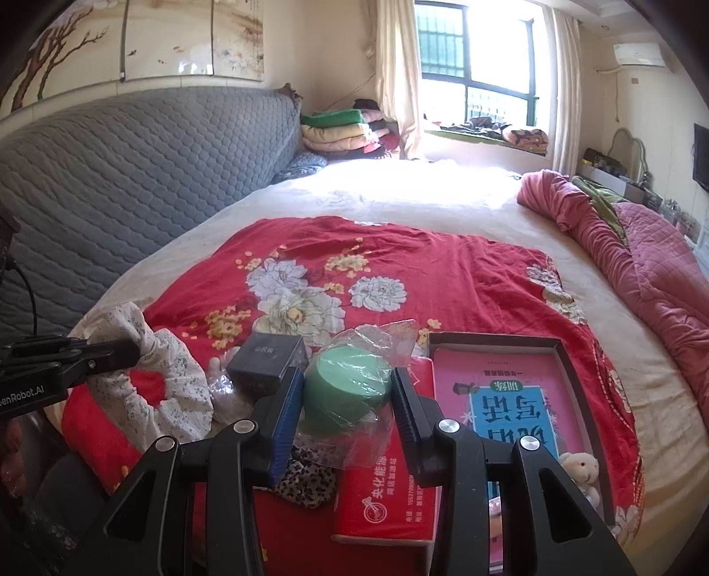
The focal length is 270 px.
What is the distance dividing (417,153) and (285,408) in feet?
8.877

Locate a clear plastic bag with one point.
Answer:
(348, 386)

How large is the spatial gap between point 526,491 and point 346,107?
9.614ft

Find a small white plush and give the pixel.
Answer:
[581,470]

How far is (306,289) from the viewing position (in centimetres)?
50.1

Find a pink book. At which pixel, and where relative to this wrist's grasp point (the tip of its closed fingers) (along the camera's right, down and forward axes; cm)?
[501,399], offset (19.3, 8.6, 16.6)

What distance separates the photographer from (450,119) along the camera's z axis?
8.628ft

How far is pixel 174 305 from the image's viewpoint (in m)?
0.461

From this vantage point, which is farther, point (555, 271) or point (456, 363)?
point (555, 271)

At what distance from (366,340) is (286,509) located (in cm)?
21.1

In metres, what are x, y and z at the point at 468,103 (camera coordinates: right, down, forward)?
(1.491, -2.494, 2.505)

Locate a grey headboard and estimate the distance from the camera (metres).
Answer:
(133,169), 0.561 metres

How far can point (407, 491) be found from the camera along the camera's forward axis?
6.26 inches

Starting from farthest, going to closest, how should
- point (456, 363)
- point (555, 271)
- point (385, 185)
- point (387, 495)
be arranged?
1. point (385, 185)
2. point (555, 271)
3. point (456, 363)
4. point (387, 495)

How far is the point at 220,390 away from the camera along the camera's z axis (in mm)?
265

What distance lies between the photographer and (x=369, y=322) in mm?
423

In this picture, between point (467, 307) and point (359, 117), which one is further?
point (359, 117)

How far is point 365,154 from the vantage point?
5.601 ft

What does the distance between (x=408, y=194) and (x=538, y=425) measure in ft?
3.072

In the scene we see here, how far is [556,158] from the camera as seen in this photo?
6.294 feet

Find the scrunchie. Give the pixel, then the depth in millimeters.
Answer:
[173,390], 157 millimeters

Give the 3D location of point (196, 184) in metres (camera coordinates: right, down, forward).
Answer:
(-0.572, -0.445, 0.836)
